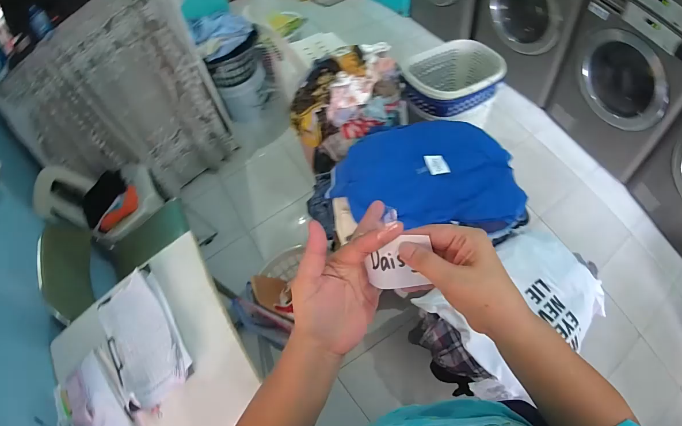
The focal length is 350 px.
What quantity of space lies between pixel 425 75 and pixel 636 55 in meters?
1.089

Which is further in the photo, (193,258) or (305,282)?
(193,258)

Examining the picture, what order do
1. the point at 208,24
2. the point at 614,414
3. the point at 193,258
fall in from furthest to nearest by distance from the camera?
the point at 208,24 > the point at 193,258 > the point at 614,414

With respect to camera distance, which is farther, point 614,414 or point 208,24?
point 208,24

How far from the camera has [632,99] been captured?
1.284 metres

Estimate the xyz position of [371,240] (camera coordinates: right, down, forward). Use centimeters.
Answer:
(2.7, 2.4, 31.2)

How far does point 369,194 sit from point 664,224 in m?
1.633

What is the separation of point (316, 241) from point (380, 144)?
90.6 cm

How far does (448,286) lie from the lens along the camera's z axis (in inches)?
10.63

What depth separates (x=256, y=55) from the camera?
1.966 meters

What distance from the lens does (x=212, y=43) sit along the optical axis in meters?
1.769

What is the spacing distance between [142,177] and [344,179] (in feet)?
3.551

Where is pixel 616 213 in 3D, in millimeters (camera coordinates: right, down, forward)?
(1473, -23, 1481)

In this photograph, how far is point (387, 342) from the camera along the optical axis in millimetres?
1424

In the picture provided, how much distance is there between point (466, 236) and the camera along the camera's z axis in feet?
0.942

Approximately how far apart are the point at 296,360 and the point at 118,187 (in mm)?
1734

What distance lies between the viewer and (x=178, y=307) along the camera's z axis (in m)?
0.812

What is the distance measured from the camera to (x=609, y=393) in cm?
24.1

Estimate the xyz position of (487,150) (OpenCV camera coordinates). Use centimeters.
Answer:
(50.3, -22.4, 114.0)

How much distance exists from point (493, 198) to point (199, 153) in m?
1.610

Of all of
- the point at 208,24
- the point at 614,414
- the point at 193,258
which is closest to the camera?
the point at 614,414

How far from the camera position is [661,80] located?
1056 mm
